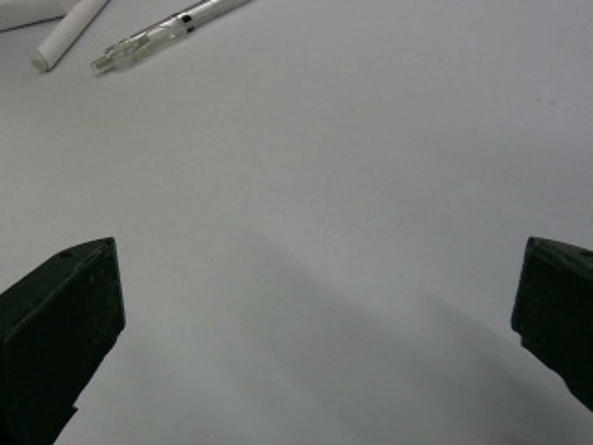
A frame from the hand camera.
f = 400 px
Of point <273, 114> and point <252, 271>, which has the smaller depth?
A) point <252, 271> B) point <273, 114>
A
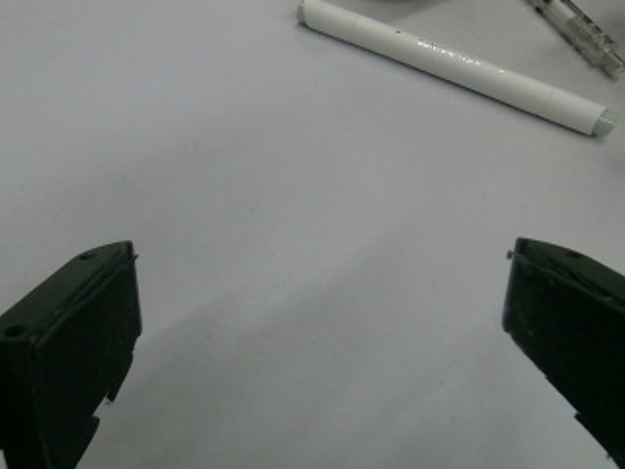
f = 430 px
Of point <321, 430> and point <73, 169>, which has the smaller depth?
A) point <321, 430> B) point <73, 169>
A
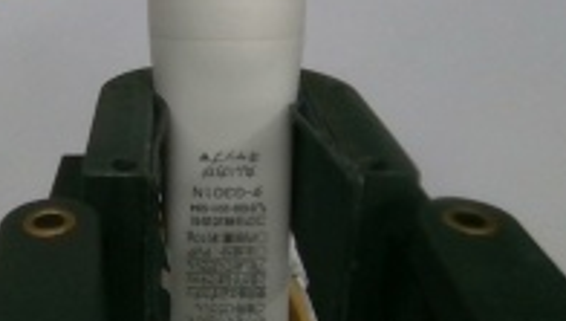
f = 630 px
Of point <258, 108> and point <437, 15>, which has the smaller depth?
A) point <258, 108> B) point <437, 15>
A
